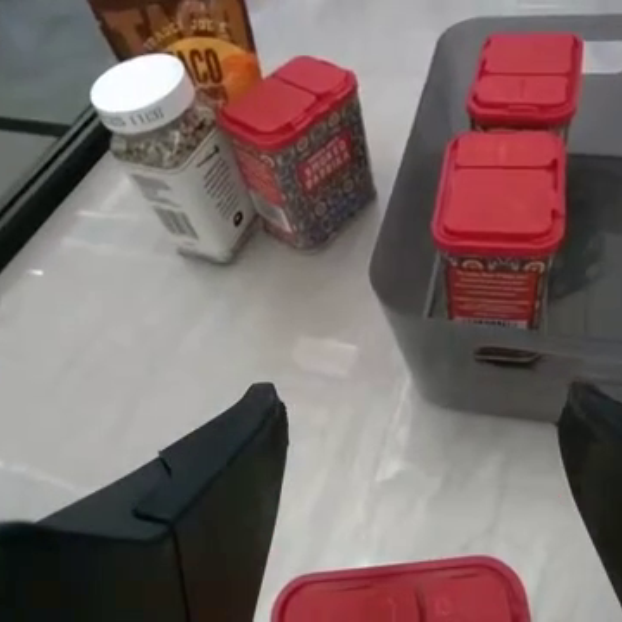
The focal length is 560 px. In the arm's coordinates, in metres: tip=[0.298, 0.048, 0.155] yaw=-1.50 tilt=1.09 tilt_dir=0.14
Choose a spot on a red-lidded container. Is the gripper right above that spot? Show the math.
Red-lidded container: at (399, 593)
Going straight down, the gripper lands: below the image
Gap right in the image: about -0.009 m
Gap up in the image: about -0.017 m (measured parallel to the ground, though from here the point appears above the landing spot)
Image right, in the arm's axes = (cos(yaw), sin(yaw)) = (cos(-1.50), sin(-1.50)) = (0.071, -0.997)
Image up, in the arm's axes = (-sin(yaw), cos(yaw)) = (0.997, 0.071)
Move = gap right * image right + gap up * image up = -0.009 * (0.071, -0.997) + (-0.017) * (0.997, 0.071) = (-0.018, 0.008) m
Goal = tip + move = (0.298, 0.048) + (-0.018, 0.008) = (0.280, 0.056) m
Length of the move = sqrt((-0.018)^2 + 0.008^2) = 0.01970 m
Lined up (within 0.02 m)? 0.01970 < 0.02, so yes
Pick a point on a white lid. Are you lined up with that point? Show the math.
White lid: at (140, 92)
Going straight down, the gripper lands: below the image
Gap right in the image: about -0.128 m
Gap up in the image: about 0.210 m
Image right, in the arm's axes = (cos(yaw), sin(yaw)) = (cos(-1.50), sin(-1.50)) = (0.071, -0.997)
Image up, in the arm's axes = (-sin(yaw), cos(yaw)) = (0.997, 0.071)
Move = gap right * image right + gap up * image up = -0.128 * (0.071, -0.997) + 0.210 * (0.997, 0.071) = (0.200, 0.143) m
Goal = tip + move = (0.298, 0.048) + (0.200, 0.143) = (0.498, 0.191) m
Length of the move = sqrt(0.200^2 + 0.143^2) = 0.246 m
Lined up (within 0.02 m)? 0.246 >= 0.02, so no
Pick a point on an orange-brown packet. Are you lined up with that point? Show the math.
Orange-brown packet: at (173, 26)
Going straight down, the gripper lands: below the image
Gap right in the image: about -0.132 m
Gap up in the image: about 0.292 m
Image right, in the arm's axes = (cos(yaw), sin(yaw)) = (cos(-1.50), sin(-1.50)) = (0.071, -0.997)
Image up, in the arm's axes = (-sin(yaw), cos(yaw)) = (0.997, 0.071)
Move = gap right * image right + gap up * image up = -0.132 * (0.071, -0.997) + 0.292 * (0.997, 0.071) = (0.282, 0.152) m
Goal = tip + move = (0.298, 0.048) + (0.282, 0.152) = (0.580, 0.200) m
Length of the move = sqrt(0.282^2 + 0.152^2) = 0.320 m
Lined up (within 0.02 m)? 0.320 >= 0.02, so no
